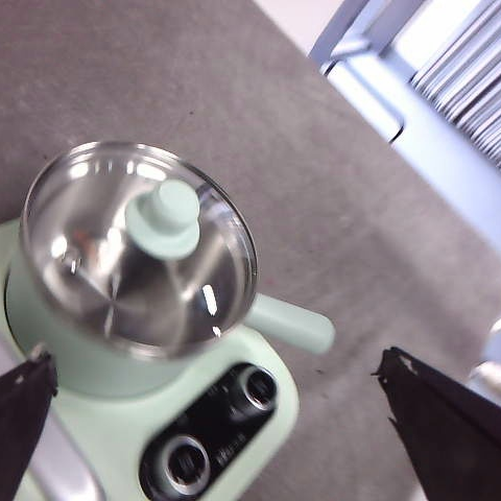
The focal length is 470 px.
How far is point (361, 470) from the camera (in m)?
0.453
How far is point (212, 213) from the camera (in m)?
0.334
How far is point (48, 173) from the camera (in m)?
0.293
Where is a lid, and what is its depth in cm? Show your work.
Pixel: (139, 247)
Endpoints: (41, 171), (234, 324)
Size in the image = sqrt((234 - 41)^2 + (324 - 171)^2) = 246 px
Physical size ≈ 15.2 cm
Depth = focal length * physical size / size in the image = 470 * 15.2 / 246 = 29.0 cm
